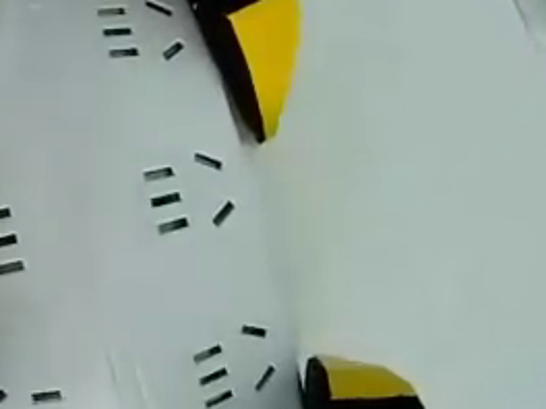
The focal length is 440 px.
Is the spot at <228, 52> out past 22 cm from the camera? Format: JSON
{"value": false}
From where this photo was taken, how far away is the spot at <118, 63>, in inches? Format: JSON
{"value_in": 4.1}
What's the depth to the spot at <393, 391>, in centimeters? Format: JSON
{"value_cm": 9.2}
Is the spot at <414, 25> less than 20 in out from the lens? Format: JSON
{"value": true}
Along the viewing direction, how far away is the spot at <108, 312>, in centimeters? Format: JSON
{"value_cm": 9.4}
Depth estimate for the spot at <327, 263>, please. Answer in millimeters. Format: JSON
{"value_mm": 150}
